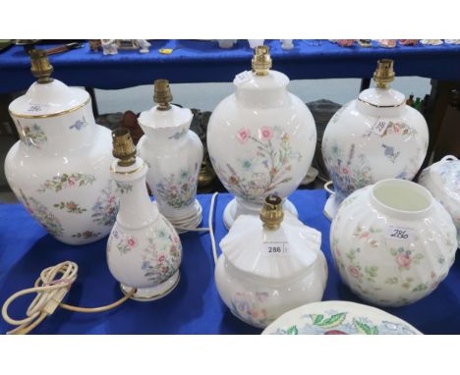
Need to know the nearer one: the white ceramic lamp base at 248,210 or the brass lamp fitting at 123,147. brass lamp fitting
Could you tell me whether the brass lamp fitting at 123,147 would fit into a gap 0.63 inches wide? True or false? false
how wide would u say the floral pattern lamp at 62,160 is
Give it in inches. 7.3
